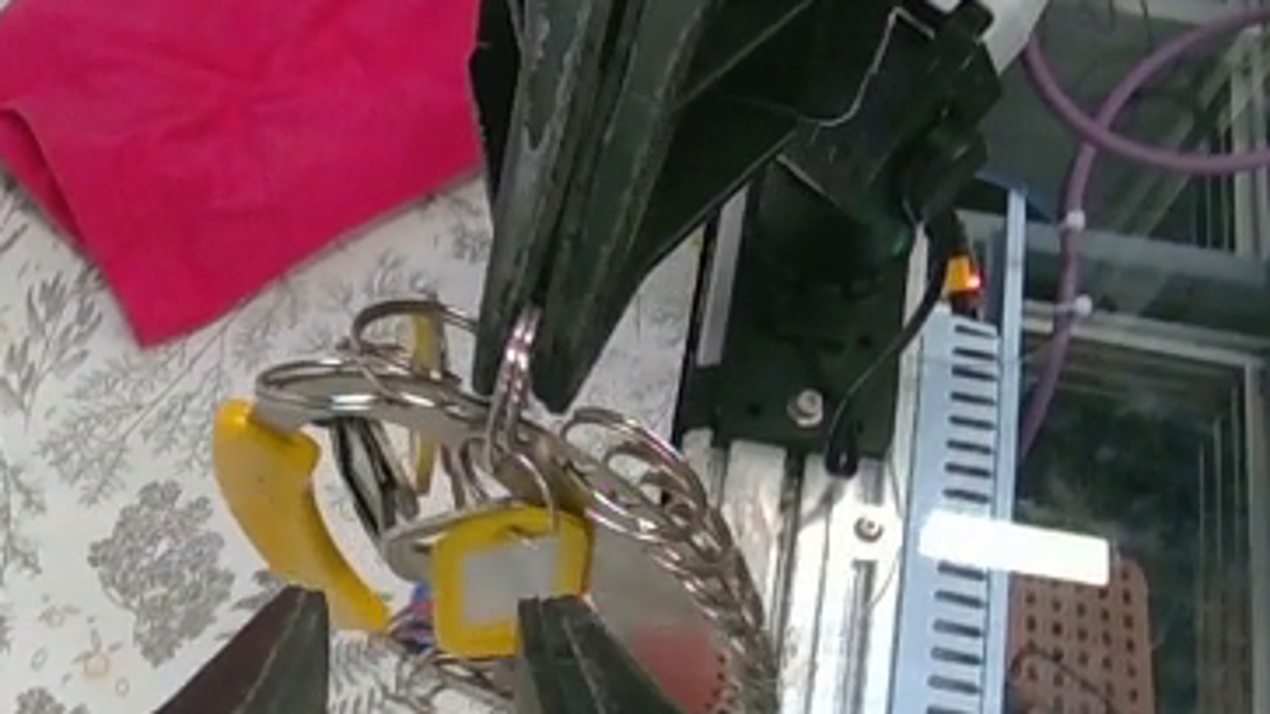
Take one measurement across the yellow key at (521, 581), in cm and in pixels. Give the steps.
Real size ≈ 2.1 cm
Endpoints: (432, 581), (586, 581)
Apparent size = 586 − 432 = 154 px
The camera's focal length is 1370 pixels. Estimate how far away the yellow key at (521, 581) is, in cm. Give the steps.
Depth = focal length × real size ÷ apparent size = 1370 × 2.1 ÷ 154 = 18.7 cm
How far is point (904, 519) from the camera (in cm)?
53.0
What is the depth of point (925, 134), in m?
0.45
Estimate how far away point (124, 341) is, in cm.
57.8
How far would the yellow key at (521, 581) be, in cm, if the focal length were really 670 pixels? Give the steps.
Depth = focal length × real size ÷ apparent size = 670 × 2.1 ÷ 154 = 9.1 cm
